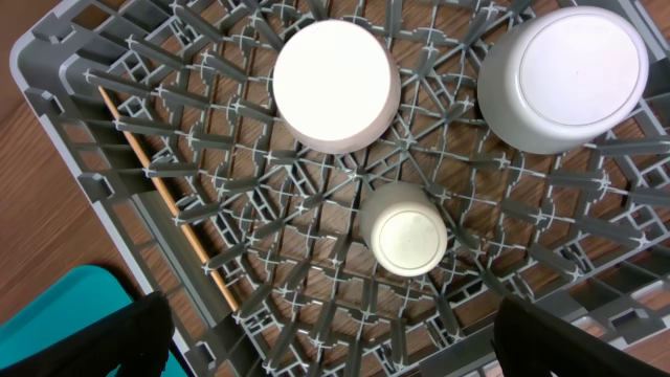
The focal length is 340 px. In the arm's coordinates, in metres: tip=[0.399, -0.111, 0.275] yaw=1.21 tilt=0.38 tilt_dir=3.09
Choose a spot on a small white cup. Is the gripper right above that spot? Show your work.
Small white cup: at (403, 236)
Spot straight below the gripper: (362, 207)
Offset right in the picture ≈ 0.033 m
Offset up in the picture ≈ -0.012 m
Picture right, in the arm's axes = (cos(yaw), sin(yaw)) = (cos(1.21), sin(1.21)) = (0.353, 0.936)
Picture up, in the arm's axes = (-sin(yaw), cos(yaw)) = (-0.936, 0.353)
Move = offset right * picture right + offset up * picture up = 0.033 * (0.353, 0.936) + (-0.012) * (-0.936, 0.353) = (0.023, 0.027) m
Target = tip + move = (0.399, -0.111) + (0.023, 0.027) = (0.422, -0.084) m
Distance to move = sqrt(0.023^2 + 0.027^2) = 0.035 m
Lined up (within 0.02 m)? 0.035 >= 0.02, so no
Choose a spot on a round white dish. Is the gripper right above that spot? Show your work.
Round white dish: at (335, 85)
Spot straight below the gripper: (362, 207)
Offset right in the picture ≈ -0.022 m
Offset up in the picture ≈ 0.105 m
Picture right, in the arm's axes = (cos(yaw), sin(yaw)) = (cos(1.21), sin(1.21)) = (0.353, 0.936)
Picture up, in the arm's axes = (-sin(yaw), cos(yaw)) = (-0.936, 0.353)
Move = offset right * picture right + offset up * picture up = -0.022 * (0.353, 0.936) + 0.105 * (-0.936, 0.353) = (-0.106, 0.016) m
Target = tip + move = (0.399, -0.111) + (-0.106, 0.016) = (0.293, -0.095) m
Distance to move = sqrt((-0.106)^2 + 0.016^2) = 0.107 m
Lined up (within 0.02 m)? 0.107 >= 0.02, so no
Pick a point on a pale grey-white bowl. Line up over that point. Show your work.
Pale grey-white bowl: at (566, 78)
Spot straight below the gripper: (362, 207)
Offset right in the picture ≈ 0.151 m
Offset up in the picture ≈ 0.105 m
Picture right, in the arm's axes = (cos(yaw), sin(yaw)) = (cos(1.21), sin(1.21)) = (0.353, 0.936)
Picture up, in the arm's axes = (-sin(yaw), cos(yaw)) = (-0.936, 0.353)
Move = offset right * picture right + offset up * picture up = 0.151 * (0.353, 0.936) + 0.105 * (-0.936, 0.353) = (-0.045, 0.178) m
Target = tip + move = (0.399, -0.111) + (-0.045, 0.178) = (0.354, 0.067) m
Distance to move = sqrt((-0.045)^2 + 0.178^2) = 0.184 m
Lined up before the move (within 0.02 m)? 0.184 >= 0.02, so no
